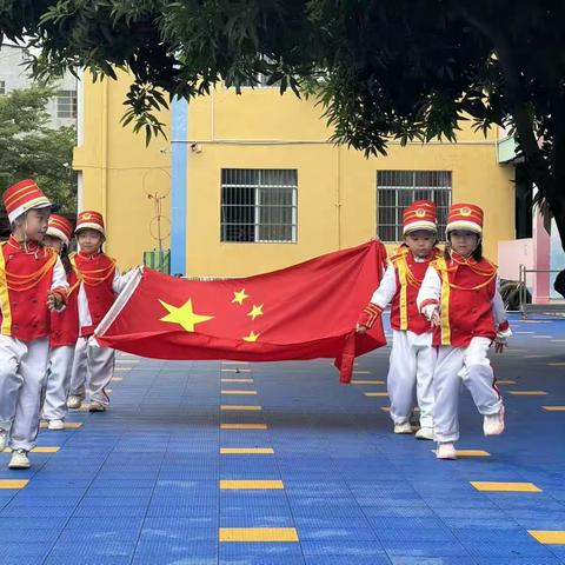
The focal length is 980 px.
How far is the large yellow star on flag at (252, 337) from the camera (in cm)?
809.4
